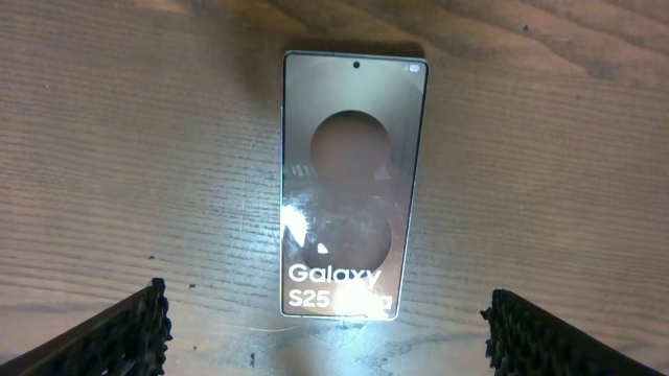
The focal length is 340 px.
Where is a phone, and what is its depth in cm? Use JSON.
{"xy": [353, 94], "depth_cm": 18.1}
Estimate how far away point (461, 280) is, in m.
0.23
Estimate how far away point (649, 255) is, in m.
0.23
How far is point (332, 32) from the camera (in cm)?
18.0
